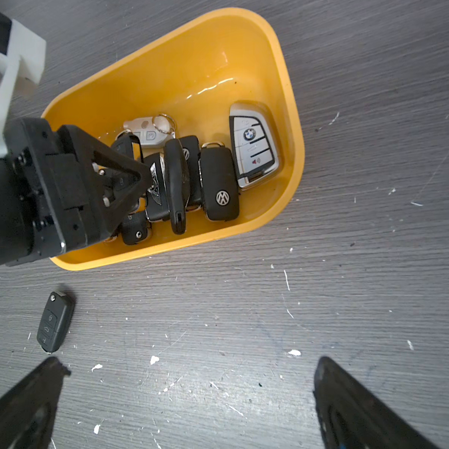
Input: Distance from the jaw tips to the yellow storage box at pixel (292, 123) along the approach axis?
Output: Approximately 0.115 metres.
Input: Shift needed to aim at the yellow storage box at pixel (292, 123), excluding any forward motion?
Output: 0.062 metres right and 0.067 metres up.
